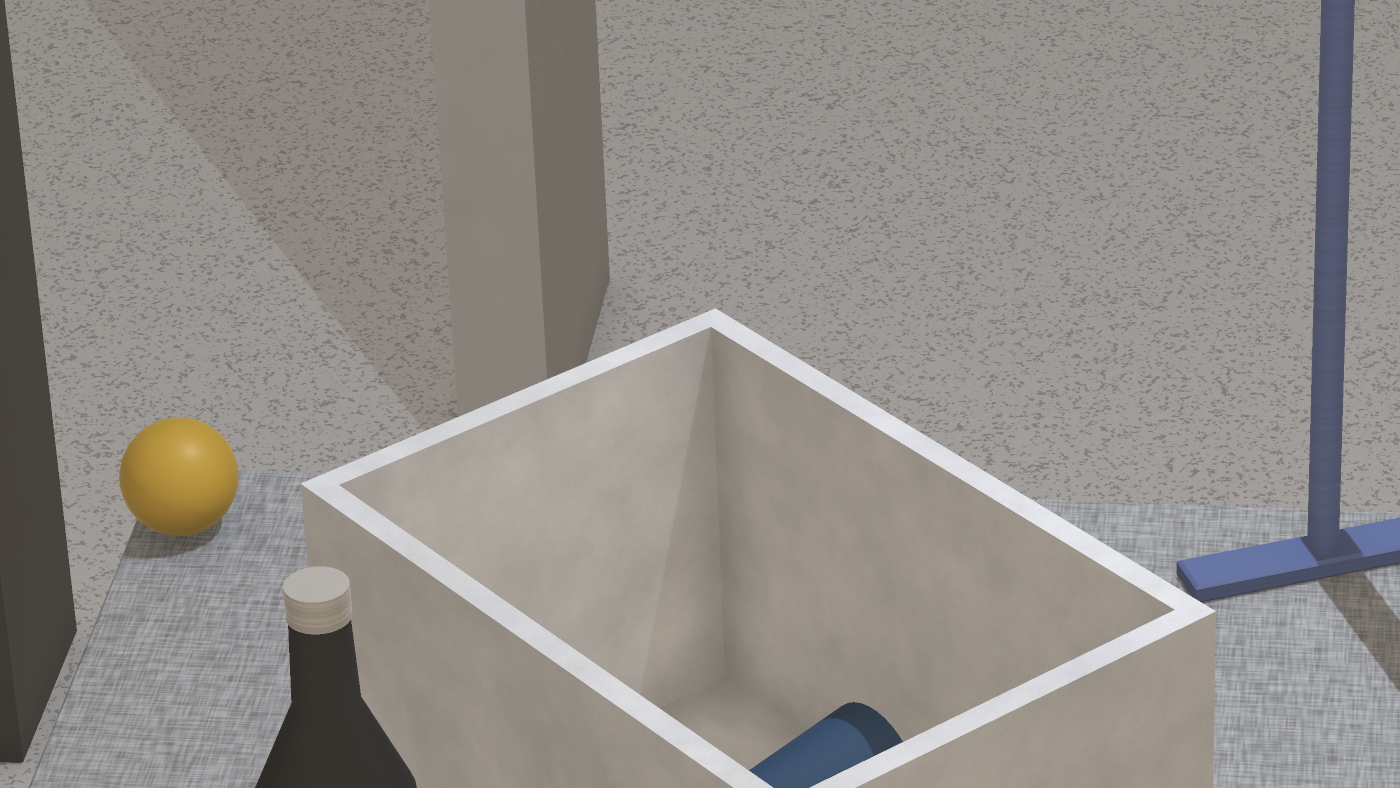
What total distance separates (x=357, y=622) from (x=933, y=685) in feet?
0.97

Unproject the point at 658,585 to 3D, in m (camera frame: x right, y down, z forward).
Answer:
(-0.022, 0.100, 2.807)

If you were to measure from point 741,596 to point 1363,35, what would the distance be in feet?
7.52

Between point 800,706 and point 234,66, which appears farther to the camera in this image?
point 234,66

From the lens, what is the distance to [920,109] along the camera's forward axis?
4.90 metres

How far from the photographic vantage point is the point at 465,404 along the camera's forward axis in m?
4.34

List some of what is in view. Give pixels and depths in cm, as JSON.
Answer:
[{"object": "ball", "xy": [178, 476], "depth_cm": 297.3}]

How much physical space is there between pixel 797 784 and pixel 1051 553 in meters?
0.19

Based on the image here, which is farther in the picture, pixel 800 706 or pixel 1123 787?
pixel 800 706

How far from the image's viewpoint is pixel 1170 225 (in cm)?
469.6

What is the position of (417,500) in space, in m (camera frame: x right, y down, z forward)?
(-0.141, 0.053, 2.674)

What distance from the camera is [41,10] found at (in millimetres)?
5139

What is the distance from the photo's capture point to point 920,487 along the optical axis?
265.1 centimetres

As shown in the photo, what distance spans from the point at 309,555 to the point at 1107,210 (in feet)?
7.06

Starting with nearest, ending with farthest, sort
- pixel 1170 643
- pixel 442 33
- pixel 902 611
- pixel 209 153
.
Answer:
pixel 1170 643, pixel 902 611, pixel 442 33, pixel 209 153

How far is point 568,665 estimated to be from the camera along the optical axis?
2.49 meters

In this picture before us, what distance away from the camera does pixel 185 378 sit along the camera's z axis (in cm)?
453.1

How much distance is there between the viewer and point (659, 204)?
4.76 meters
